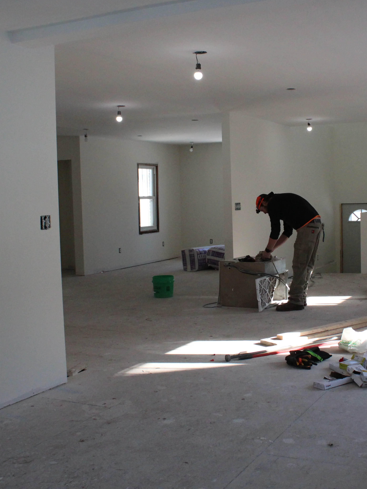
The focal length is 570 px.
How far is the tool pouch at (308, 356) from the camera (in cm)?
459.8
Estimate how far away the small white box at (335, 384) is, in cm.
403.9
